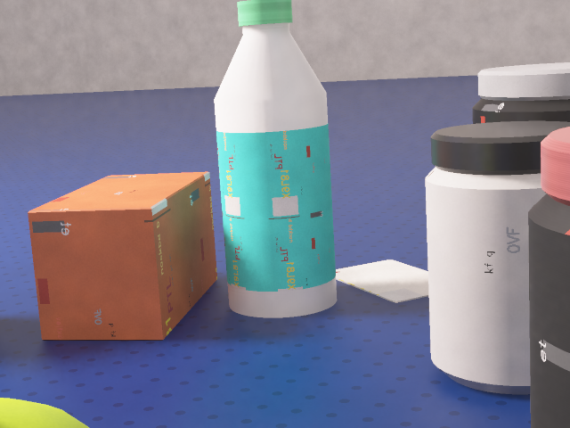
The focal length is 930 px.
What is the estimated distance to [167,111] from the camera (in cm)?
217.0

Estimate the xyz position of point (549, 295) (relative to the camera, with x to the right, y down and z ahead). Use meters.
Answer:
(0.063, 0.019, 0.225)

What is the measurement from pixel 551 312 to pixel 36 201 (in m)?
0.812

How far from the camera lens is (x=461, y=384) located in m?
0.404

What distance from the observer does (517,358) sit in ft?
1.252

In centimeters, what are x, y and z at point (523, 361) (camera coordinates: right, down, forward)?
(9.6, 6.0, 38.1)

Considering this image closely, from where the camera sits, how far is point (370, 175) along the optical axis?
39.81 inches

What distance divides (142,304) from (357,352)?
0.380 ft

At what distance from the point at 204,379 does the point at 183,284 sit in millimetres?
106

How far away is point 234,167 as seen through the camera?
1.667 feet

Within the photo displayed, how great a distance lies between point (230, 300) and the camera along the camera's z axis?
1.760 ft

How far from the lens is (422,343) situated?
46.0 cm

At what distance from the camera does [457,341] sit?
39.4 centimetres

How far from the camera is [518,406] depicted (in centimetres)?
37.9

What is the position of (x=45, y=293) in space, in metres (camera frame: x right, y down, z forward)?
(-0.127, 0.042, 0.492)
